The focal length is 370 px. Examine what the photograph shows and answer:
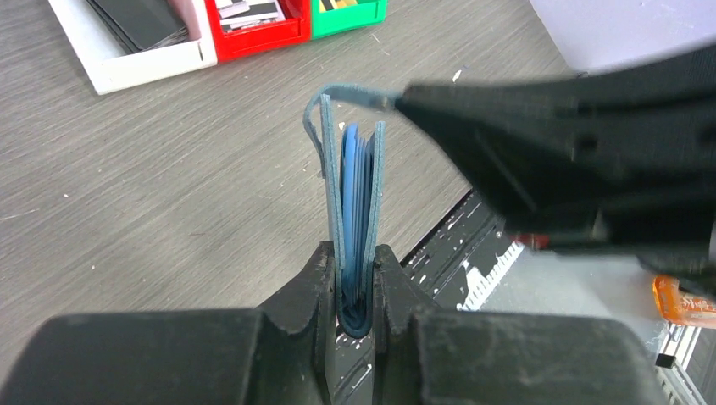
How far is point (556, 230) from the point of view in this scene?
0.156m

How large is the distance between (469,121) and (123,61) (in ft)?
1.130

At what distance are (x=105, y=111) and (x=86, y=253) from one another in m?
0.144

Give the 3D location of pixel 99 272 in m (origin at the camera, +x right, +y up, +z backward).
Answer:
(-0.247, -0.067, -0.346)

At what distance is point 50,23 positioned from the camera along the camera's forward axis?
1.187 feet

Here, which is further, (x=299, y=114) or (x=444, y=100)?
(x=299, y=114)

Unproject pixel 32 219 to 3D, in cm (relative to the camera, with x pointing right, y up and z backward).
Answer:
(-29.8, -1.6, -33.1)

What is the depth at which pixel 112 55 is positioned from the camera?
37.1 centimetres

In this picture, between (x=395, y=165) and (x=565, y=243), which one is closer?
(x=565, y=243)

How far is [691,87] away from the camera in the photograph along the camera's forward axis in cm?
11.4

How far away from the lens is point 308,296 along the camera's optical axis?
0.286ft

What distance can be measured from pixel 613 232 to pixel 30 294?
438mm

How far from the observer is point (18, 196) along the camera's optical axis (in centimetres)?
32.9

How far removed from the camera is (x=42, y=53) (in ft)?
1.163

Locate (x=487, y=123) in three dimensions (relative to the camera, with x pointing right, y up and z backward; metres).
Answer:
(0.053, 0.032, -0.149)

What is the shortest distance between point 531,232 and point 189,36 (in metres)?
0.403

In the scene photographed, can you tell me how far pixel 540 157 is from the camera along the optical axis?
0.498 feet

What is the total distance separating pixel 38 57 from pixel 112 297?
24.4 centimetres

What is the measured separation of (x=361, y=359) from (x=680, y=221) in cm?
38.1

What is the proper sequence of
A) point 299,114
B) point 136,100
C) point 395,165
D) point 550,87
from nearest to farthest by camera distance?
1. point 550,87
2. point 136,100
3. point 299,114
4. point 395,165

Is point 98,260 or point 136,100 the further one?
point 136,100

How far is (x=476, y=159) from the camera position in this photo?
6.90 inches

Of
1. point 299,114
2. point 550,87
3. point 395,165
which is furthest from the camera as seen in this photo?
point 395,165
